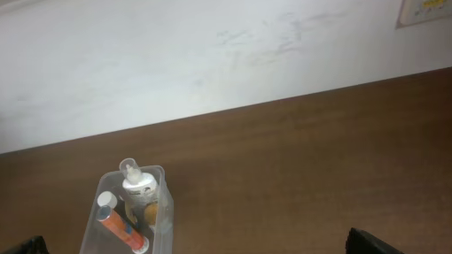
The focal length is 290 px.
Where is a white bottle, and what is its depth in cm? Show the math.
Pixel: (139, 182)
Edges: (125, 190), (150, 173)
Span in the image = sqrt((150 - 125)^2 + (190 - 173)^2) = 30 px
Physical span: about 5.6 cm
Depth = focal length * physical span / span in the image = 290 * 5.6 / 30 = 54.1 cm
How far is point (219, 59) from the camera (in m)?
0.635
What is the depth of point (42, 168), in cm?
78.7
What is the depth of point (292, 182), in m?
0.554
